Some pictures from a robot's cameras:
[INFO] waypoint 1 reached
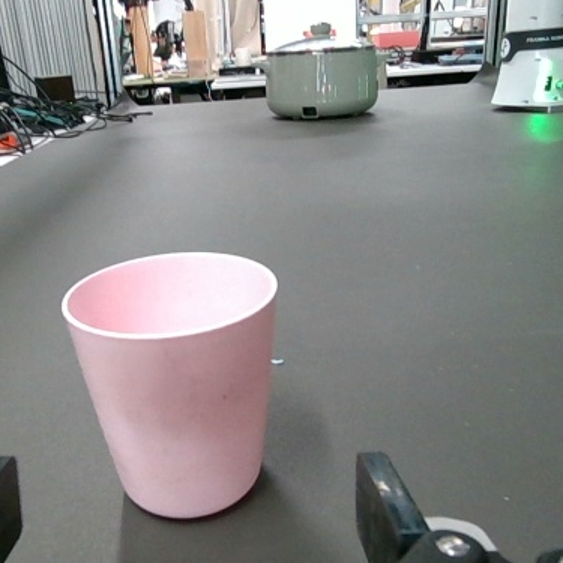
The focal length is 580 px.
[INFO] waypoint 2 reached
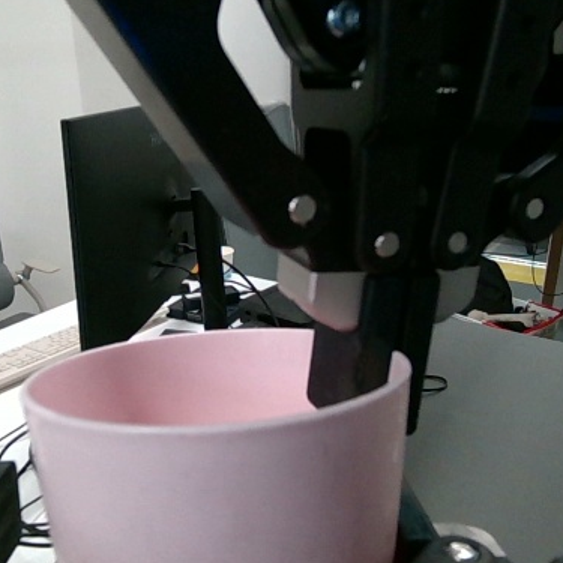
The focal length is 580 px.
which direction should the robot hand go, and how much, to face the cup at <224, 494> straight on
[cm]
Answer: right by 1.0, up by 3.4
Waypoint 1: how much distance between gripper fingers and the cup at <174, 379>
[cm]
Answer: 3.5
